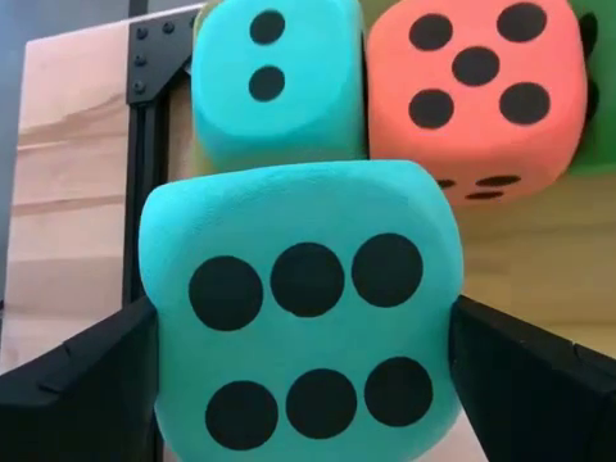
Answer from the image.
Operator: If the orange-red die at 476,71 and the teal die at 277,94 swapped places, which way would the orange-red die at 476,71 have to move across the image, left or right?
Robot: Left.
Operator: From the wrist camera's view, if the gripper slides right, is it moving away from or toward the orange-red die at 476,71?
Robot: Toward.
